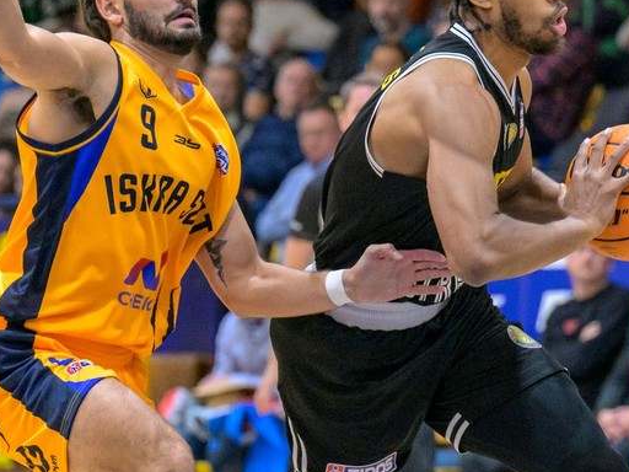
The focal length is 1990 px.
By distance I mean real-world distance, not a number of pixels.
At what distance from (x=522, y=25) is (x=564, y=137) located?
5.81 metres

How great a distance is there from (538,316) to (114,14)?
4.99m

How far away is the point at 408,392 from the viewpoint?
14.9 ft

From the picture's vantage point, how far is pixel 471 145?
423 cm

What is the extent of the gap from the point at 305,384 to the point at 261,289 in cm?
25

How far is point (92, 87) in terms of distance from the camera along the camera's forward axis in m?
4.31

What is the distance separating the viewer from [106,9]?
4.58m

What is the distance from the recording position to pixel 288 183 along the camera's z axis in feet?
32.5

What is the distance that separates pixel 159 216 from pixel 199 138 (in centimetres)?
22

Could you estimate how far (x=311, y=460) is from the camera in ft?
15.2

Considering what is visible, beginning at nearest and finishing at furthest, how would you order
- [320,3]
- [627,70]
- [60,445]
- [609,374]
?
[60,445] → [609,374] → [627,70] → [320,3]

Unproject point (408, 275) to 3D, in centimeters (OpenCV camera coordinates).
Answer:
(21, 9, 442)

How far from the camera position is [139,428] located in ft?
13.6

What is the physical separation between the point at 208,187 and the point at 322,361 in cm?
48

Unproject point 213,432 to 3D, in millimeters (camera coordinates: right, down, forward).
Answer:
(-460, 889, 9018)

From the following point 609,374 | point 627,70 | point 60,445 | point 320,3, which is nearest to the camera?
point 60,445

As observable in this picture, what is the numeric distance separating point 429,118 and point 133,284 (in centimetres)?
76

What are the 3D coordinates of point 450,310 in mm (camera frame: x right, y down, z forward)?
(315, 172, 4608)

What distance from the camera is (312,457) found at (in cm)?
462

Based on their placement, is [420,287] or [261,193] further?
[261,193]

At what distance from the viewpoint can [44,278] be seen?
439 centimetres

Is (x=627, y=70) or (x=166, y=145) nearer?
(x=166, y=145)

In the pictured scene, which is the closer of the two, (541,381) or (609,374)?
(541,381)
